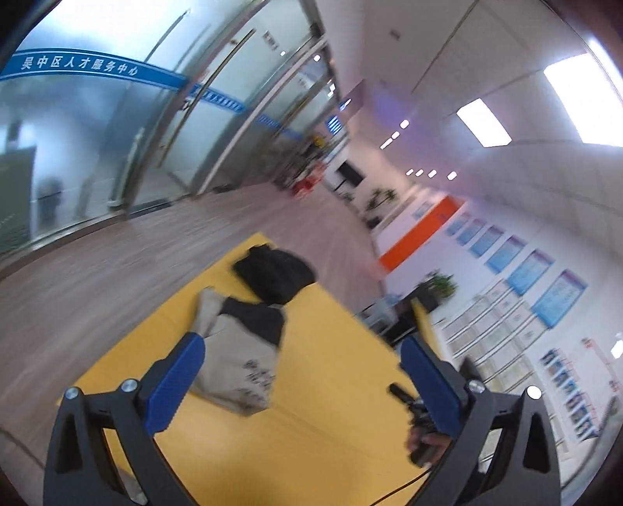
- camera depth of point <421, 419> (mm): 282
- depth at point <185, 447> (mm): 372
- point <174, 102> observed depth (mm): 1153
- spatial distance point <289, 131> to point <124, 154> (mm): 2880
